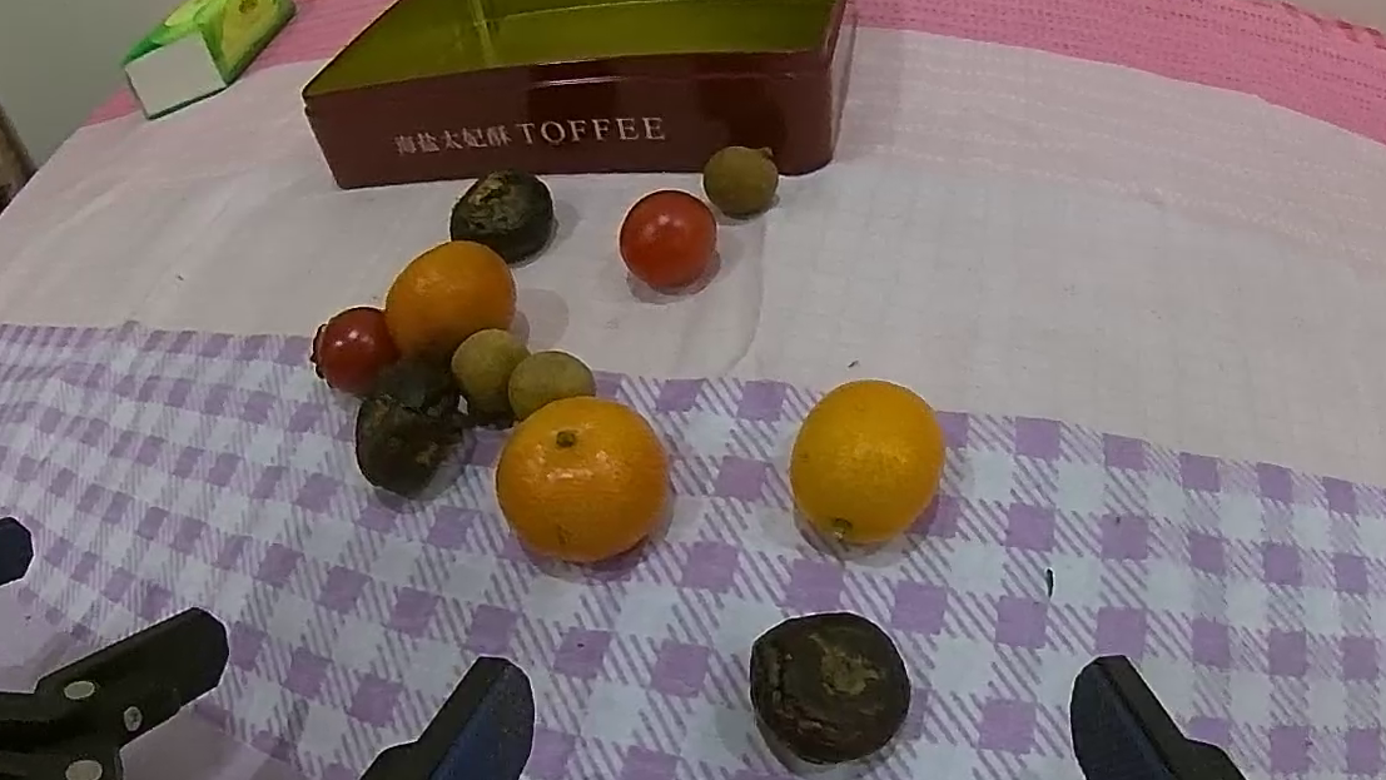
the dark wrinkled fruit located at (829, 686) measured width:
3.3 cm
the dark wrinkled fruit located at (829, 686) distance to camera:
15.1 cm
